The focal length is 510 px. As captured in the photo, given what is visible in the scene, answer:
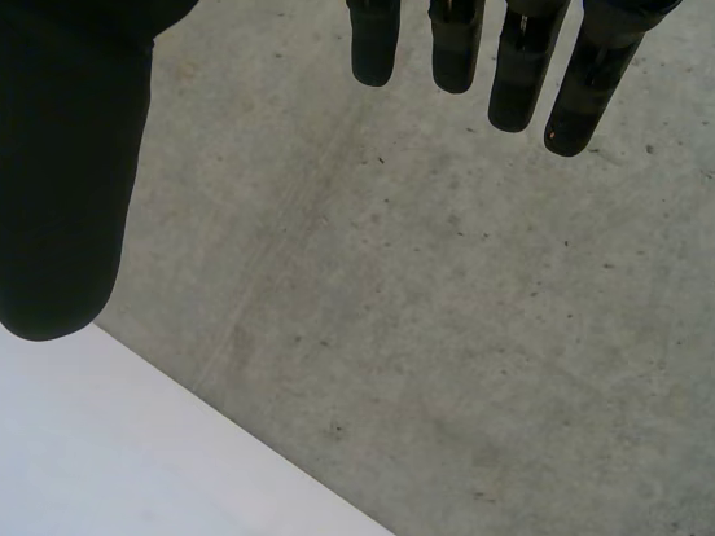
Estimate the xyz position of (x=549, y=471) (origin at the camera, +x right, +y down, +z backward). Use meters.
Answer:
(0.244, 0.258, -0.644)

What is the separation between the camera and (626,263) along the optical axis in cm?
63.0

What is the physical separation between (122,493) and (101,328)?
1.159 ft

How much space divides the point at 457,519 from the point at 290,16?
730 millimetres

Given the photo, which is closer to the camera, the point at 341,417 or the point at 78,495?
the point at 78,495

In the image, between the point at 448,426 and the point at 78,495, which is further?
the point at 448,426

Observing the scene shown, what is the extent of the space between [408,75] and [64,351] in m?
0.59

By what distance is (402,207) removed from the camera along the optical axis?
0.69 m

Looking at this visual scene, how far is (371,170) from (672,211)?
38.0 cm

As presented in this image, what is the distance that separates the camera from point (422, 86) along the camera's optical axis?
686 millimetres

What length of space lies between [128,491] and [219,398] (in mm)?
242

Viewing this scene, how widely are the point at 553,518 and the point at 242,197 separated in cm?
59.6

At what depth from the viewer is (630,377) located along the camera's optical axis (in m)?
0.63

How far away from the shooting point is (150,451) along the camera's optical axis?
1.877 feet

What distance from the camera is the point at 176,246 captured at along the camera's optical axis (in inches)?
29.78

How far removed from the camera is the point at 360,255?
2.294 ft

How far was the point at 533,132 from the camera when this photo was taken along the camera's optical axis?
65.6cm

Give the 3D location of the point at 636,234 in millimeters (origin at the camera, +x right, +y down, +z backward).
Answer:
(344, -41, -628)

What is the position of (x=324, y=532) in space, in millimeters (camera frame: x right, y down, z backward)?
(-39, 316, -605)

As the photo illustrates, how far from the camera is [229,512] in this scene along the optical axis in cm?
55.1

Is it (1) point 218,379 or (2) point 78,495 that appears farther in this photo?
(1) point 218,379
